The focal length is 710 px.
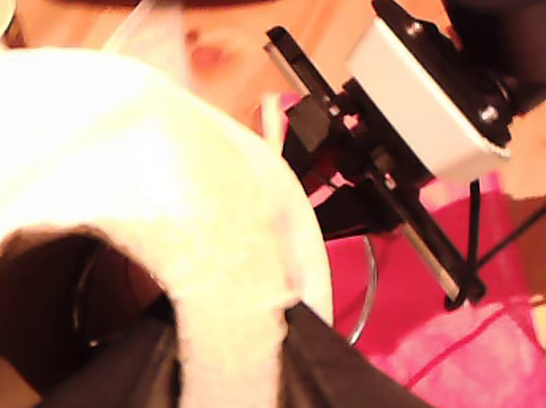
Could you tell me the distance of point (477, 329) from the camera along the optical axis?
1.633ft

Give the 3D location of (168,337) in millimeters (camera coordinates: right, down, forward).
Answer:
(-16, 20, 108)

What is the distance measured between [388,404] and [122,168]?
0.153ft

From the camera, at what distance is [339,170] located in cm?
37.1

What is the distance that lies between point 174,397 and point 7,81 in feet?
0.178

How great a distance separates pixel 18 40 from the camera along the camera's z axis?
52.9cm

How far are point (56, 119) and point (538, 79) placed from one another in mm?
270

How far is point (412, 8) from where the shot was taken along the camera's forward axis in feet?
2.022

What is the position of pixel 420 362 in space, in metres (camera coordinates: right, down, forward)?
(0.094, 0.102, 0.488)

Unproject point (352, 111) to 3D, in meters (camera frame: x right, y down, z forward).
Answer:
(0.039, -0.046, 0.355)

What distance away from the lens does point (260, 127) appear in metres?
0.563

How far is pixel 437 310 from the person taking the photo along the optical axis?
0.502 m

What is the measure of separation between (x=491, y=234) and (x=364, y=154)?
0.695ft

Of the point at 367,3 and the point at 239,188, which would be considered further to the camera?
the point at 367,3

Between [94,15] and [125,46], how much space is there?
5.1 cm

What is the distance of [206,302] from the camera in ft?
0.330

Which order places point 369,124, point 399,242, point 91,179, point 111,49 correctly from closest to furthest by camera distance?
point 91,179
point 369,124
point 399,242
point 111,49

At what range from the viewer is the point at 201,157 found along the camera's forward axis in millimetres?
104

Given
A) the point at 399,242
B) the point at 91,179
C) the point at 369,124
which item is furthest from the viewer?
the point at 399,242

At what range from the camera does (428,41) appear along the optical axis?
28.7cm

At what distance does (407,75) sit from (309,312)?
17.9 cm

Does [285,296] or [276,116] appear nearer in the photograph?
[285,296]

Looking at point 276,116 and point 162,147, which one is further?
point 276,116
